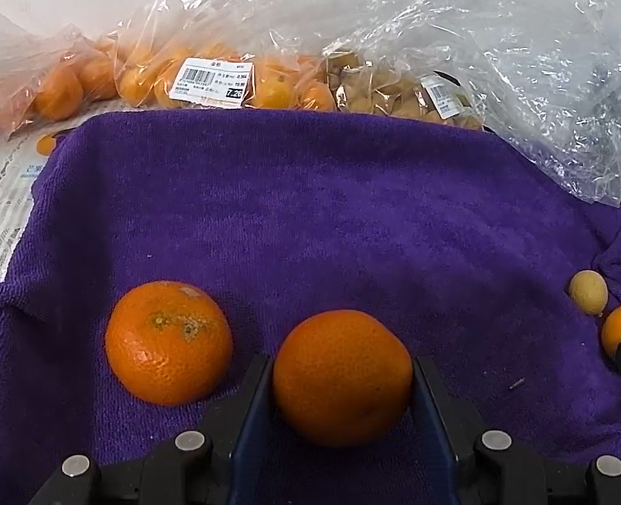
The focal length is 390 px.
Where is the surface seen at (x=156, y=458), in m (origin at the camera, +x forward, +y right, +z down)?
(0.069, -0.033, 0.042)

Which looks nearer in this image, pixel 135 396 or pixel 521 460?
pixel 521 460

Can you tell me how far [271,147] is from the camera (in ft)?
0.69

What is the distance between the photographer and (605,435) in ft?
0.35

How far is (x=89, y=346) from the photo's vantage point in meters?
0.13

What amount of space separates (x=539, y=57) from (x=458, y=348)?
24.1cm

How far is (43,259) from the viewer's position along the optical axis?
0.390 feet

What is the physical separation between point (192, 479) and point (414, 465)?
80mm

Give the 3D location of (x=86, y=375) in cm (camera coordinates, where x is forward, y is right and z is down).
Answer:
(11.9, -8.1, 4.3)

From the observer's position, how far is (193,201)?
19.1 centimetres

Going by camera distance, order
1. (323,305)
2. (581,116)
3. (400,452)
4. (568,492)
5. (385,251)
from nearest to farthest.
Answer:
1. (568,492)
2. (400,452)
3. (323,305)
4. (385,251)
5. (581,116)

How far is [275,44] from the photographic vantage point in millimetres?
273

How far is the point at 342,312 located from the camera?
0.377ft

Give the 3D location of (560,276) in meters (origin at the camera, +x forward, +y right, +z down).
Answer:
(0.191, 0.142, 0.013)

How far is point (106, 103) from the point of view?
270 mm

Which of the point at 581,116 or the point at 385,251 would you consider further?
the point at 581,116

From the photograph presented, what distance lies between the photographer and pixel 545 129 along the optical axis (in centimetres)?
24.4

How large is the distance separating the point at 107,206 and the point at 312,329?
12.4 centimetres

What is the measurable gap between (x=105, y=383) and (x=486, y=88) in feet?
0.94

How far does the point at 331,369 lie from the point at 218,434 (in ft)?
0.11

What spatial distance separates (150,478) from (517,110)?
0.985 ft

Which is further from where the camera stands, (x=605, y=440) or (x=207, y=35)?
(x=207, y=35)

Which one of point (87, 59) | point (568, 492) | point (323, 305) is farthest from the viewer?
point (87, 59)
